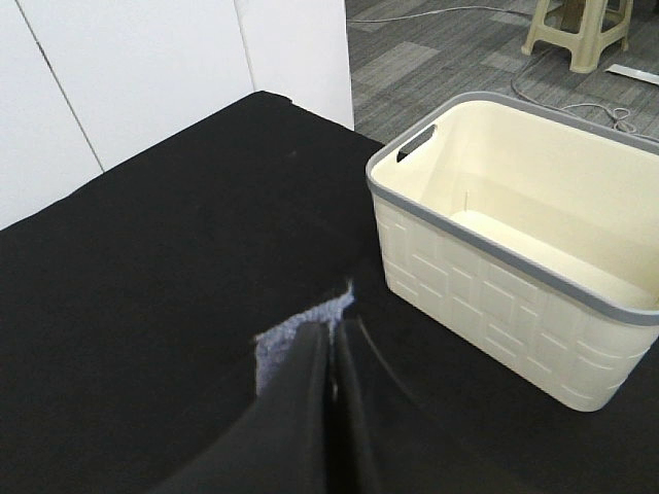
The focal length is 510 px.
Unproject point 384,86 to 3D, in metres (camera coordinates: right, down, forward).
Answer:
(0.291, -0.702, 2.598)

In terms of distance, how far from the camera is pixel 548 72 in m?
2.499

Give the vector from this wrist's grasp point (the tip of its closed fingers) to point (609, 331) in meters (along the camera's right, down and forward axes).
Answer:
(0.262, 0.068, 0.357)

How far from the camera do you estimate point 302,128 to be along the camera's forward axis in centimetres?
108.5

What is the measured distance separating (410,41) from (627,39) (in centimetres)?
110.9

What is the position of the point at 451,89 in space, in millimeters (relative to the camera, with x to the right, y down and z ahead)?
(608, -665, 2502)

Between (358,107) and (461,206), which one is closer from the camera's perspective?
(461,206)

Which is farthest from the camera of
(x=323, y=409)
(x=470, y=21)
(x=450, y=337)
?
(x=470, y=21)

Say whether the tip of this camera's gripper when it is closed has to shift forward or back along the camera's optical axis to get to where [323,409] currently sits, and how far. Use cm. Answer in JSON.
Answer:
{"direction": "back", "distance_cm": 2.9}

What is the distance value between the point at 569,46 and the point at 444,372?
2.313 meters

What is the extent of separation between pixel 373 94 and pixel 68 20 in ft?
5.985

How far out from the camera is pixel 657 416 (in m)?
0.561

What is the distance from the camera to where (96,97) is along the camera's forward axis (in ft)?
3.229

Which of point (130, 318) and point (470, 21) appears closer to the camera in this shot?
point (130, 318)

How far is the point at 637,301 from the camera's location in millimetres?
667

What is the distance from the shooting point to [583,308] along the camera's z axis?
481mm

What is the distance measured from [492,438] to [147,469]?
1.290 feet

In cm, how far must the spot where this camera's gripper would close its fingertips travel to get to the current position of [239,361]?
59.1

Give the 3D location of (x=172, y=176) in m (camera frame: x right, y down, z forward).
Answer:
(-0.307, -0.095, 1.008)

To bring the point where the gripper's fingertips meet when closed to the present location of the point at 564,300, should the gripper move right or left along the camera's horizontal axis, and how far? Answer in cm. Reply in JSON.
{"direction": "right", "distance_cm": 22.8}

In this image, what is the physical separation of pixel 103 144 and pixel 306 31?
0.610m

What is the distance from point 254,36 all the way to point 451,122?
0.663 meters

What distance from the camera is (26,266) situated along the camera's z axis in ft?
2.844

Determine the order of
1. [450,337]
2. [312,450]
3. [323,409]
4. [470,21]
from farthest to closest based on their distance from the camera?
[470,21], [450,337], [323,409], [312,450]

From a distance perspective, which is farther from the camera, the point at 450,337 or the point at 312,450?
the point at 450,337

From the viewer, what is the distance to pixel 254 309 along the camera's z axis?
743mm

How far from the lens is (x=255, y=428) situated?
0.074 meters
